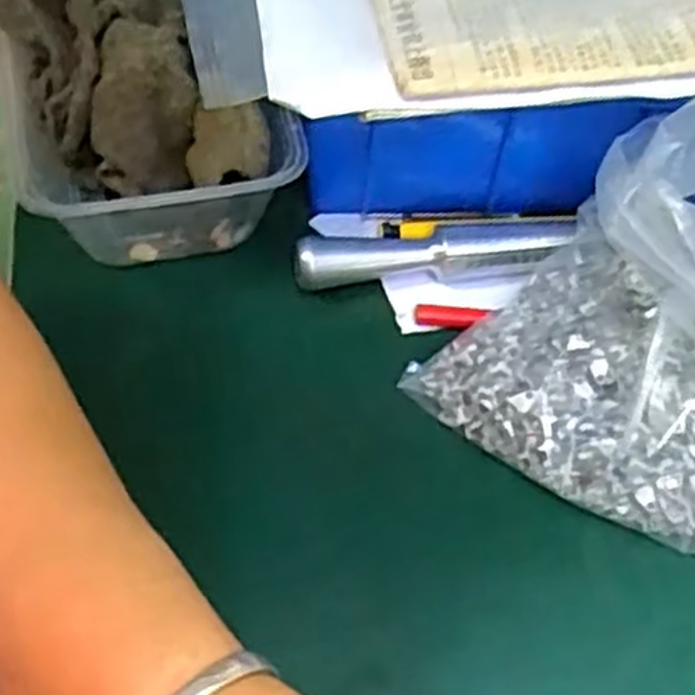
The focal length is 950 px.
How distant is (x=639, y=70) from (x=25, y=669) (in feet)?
0.928

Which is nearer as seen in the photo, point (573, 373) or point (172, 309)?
point (573, 373)

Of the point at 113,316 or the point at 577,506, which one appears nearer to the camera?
the point at 577,506

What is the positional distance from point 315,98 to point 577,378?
0.142 meters

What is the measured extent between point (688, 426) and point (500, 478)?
7.3cm

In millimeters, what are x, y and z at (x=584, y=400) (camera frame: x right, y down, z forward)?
(90, 20, 360)

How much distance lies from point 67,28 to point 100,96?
0.150 ft

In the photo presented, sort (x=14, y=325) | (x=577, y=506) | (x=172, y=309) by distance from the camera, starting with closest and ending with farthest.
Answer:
(x=14, y=325) < (x=577, y=506) < (x=172, y=309)

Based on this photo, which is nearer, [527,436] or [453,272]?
[527,436]

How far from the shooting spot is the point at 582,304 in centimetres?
38.5

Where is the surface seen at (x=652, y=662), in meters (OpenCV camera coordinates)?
(0.109, 0.113, 0.334)

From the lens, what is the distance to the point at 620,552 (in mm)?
350

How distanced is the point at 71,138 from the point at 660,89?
0.230 m

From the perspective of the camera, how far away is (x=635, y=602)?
1.125ft

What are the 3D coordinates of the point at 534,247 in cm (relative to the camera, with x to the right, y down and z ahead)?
(7.9, -4.2, 40.4)

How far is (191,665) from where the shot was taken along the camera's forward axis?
22.0cm

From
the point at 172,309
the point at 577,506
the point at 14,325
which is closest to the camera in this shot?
the point at 14,325

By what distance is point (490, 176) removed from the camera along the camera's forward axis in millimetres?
421

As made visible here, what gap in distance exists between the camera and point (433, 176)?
16.53 inches

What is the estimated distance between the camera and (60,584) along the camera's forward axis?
0.228m

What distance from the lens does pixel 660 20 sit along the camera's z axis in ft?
1.184

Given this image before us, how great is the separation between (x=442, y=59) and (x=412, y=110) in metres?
0.020

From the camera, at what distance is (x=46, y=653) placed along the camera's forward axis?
22.9cm
